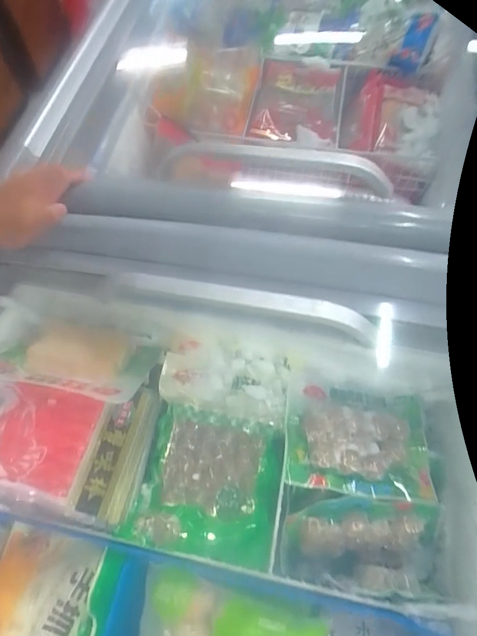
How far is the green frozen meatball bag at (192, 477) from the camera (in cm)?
53.0
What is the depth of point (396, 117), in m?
0.85
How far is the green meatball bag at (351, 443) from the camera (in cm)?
53.0
